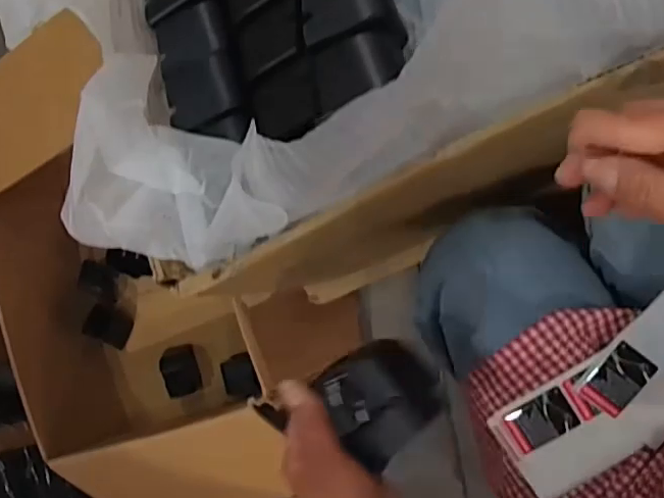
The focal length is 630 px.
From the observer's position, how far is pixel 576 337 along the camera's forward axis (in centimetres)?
42.9

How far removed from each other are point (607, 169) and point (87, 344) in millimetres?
1025

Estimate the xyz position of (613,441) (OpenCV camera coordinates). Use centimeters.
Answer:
(19.6, 14.6, 40.9)

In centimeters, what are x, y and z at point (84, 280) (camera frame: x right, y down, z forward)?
(-47.3, 7.0, 112.9)

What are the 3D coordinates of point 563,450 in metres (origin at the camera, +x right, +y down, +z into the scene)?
(0.161, 0.153, 0.422)

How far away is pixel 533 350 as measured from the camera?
0.434 meters

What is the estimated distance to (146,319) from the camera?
3.697ft

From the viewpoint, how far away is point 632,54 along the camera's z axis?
364mm

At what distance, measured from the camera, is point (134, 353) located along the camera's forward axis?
1118mm

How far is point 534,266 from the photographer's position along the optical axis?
45.2 cm

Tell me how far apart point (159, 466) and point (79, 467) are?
0.470 ft

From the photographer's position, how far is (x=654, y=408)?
396 mm

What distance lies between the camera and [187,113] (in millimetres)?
523

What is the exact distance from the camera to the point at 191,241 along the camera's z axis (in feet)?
1.626
